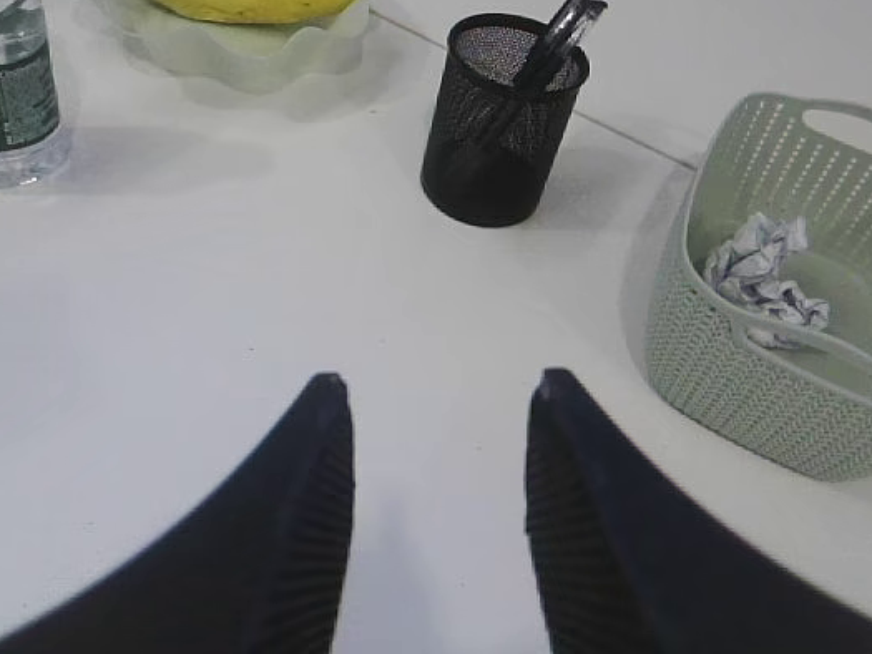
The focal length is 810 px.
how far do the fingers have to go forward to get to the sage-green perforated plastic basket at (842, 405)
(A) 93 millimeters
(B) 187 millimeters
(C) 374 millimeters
B
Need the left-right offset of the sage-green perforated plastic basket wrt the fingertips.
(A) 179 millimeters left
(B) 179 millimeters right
B
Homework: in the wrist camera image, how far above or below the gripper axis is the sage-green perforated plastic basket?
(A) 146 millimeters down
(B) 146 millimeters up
A
